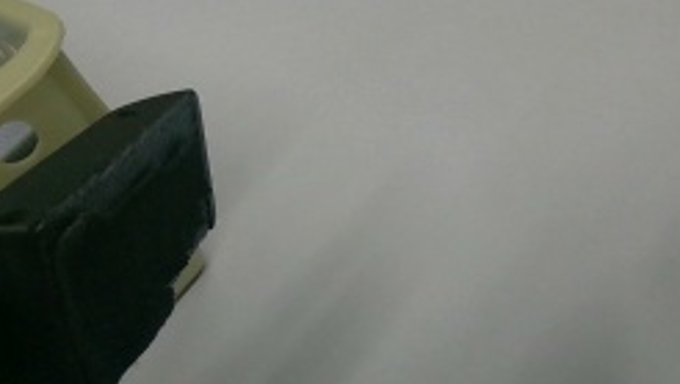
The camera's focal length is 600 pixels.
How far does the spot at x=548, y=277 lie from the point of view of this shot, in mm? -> 147mm or so.
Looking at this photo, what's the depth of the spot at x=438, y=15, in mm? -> That's 229mm.
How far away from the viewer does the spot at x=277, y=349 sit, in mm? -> Approximately 162mm.
